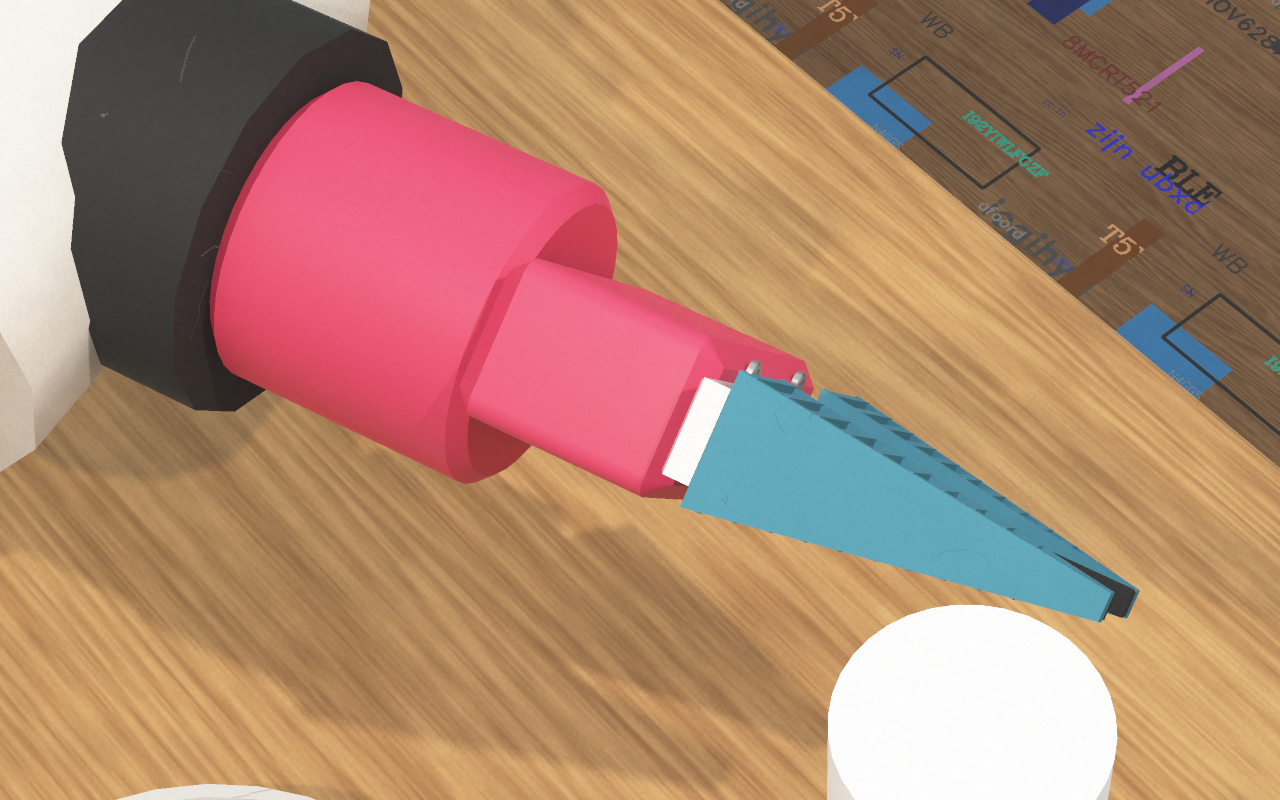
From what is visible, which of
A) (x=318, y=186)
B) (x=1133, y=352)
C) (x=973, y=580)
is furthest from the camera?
(x=1133, y=352)

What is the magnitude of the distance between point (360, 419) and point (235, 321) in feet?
0.10

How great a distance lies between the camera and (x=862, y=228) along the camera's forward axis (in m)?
0.75

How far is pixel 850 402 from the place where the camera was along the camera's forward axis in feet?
1.92

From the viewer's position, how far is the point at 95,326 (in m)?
0.57

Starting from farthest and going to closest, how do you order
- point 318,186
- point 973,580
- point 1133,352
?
point 1133,352 > point 318,186 > point 973,580

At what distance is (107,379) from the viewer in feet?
2.40

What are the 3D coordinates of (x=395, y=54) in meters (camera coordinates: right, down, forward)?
(-0.063, -0.089, 0.788)

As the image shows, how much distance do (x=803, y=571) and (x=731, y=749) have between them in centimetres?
4.9

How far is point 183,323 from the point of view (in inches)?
22.20

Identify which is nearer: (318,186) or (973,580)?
(973,580)

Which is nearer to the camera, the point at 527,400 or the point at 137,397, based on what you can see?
the point at 527,400

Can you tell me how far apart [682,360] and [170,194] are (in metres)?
0.10

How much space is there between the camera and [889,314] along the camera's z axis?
732 mm

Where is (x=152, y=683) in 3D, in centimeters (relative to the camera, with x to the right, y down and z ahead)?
(-10.8, 6.3, 67.9)

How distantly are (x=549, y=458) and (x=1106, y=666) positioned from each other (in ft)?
0.45

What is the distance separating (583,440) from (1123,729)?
18.6 centimetres

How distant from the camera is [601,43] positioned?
788mm

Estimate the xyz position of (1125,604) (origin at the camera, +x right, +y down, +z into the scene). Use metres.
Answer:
(0.088, 0.037, 0.553)

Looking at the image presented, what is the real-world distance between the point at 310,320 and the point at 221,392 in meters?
0.04

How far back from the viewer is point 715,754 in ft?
2.17

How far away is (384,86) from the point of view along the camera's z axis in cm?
60.1
